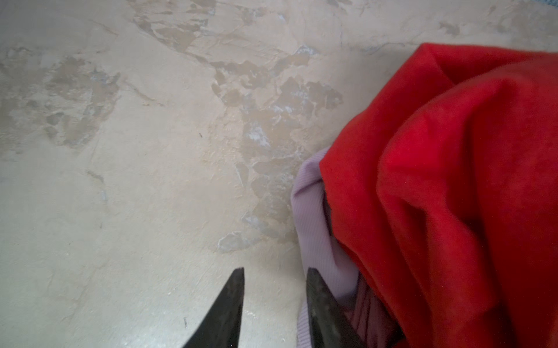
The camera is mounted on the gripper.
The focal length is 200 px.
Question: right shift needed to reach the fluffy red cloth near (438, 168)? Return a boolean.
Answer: True

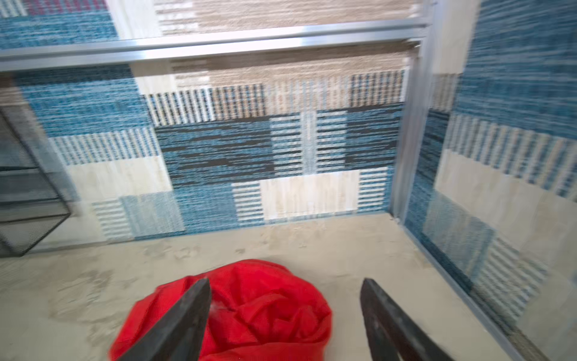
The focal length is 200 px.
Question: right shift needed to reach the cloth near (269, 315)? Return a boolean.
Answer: False

